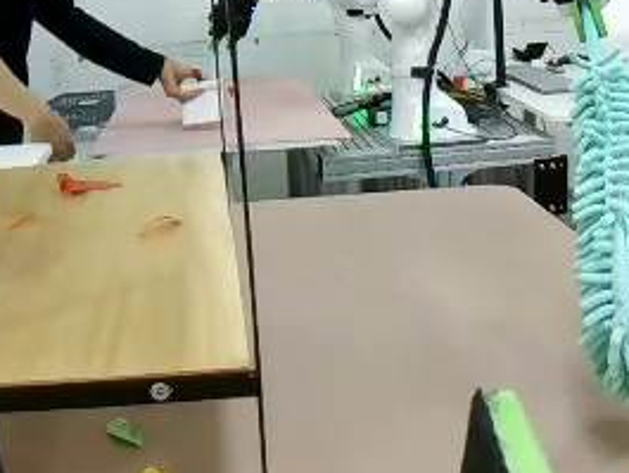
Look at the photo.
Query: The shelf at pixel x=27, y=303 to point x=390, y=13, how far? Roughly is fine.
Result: ~1.77 meters
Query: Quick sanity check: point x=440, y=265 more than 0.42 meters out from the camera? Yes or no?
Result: yes
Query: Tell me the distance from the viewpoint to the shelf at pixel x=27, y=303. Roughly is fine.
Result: ~0.39 meters
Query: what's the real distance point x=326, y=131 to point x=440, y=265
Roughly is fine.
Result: ~1.18 meters
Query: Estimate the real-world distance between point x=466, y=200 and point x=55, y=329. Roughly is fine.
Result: ~0.79 meters
